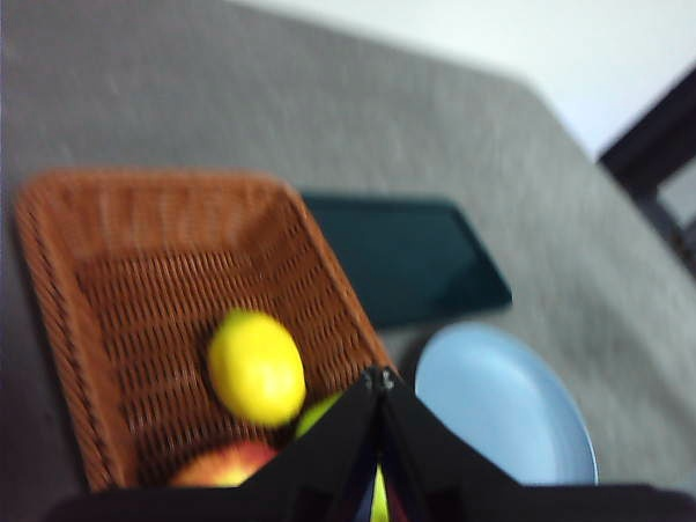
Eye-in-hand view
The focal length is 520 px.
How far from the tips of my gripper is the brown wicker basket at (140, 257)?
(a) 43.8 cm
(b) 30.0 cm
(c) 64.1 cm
b
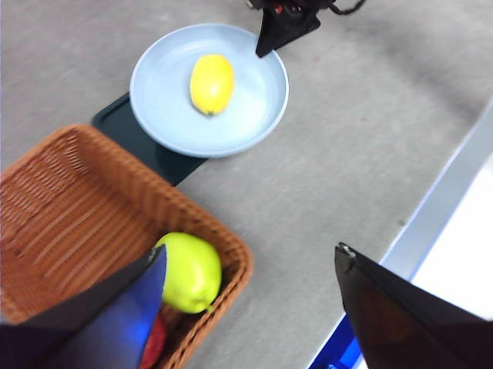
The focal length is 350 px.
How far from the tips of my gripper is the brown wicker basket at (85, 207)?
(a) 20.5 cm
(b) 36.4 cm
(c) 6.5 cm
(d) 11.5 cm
b
